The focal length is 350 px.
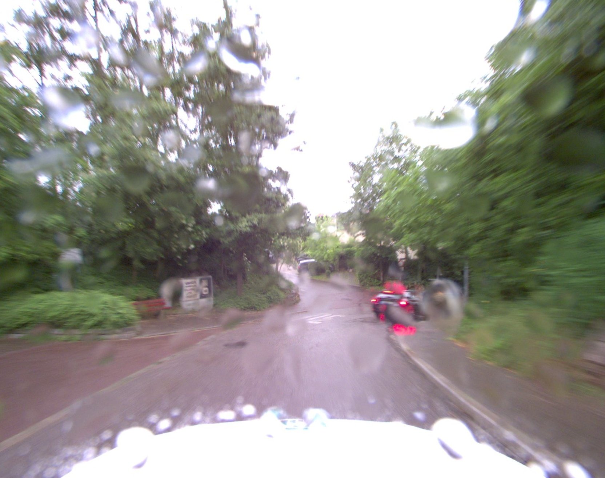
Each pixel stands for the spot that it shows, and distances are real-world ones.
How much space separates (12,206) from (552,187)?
15.0 metres

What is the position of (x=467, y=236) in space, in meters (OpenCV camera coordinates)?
(3.57, -0.03, 7.89)

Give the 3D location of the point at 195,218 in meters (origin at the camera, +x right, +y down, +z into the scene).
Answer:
(-4.61, -0.81, 15.11)

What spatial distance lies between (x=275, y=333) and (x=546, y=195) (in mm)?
7906

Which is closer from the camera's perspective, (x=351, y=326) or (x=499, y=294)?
(x=499, y=294)

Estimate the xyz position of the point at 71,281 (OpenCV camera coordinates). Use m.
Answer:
(-8.99, 1.64, 13.25)

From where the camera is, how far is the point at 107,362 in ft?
22.5

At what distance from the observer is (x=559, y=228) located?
5873mm

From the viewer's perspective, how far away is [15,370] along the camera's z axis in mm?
6644

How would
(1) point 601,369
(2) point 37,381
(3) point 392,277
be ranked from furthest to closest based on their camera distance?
(3) point 392,277
(2) point 37,381
(1) point 601,369

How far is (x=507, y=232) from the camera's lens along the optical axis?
6.72 metres

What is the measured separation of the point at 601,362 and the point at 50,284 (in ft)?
51.7

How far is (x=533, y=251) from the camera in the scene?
21.0 ft

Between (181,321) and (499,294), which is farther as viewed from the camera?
(181,321)

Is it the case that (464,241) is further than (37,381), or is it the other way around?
(464,241)

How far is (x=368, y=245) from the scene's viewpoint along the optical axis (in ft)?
98.9

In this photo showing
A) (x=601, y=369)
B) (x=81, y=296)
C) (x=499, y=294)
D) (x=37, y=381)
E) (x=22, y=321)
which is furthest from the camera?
(x=81, y=296)

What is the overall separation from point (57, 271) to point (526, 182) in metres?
15.2

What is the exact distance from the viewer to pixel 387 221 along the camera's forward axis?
10531 mm

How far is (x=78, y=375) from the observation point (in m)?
5.88

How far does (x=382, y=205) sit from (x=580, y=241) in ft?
17.8

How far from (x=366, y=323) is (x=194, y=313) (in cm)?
742

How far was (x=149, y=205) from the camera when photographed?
509 inches
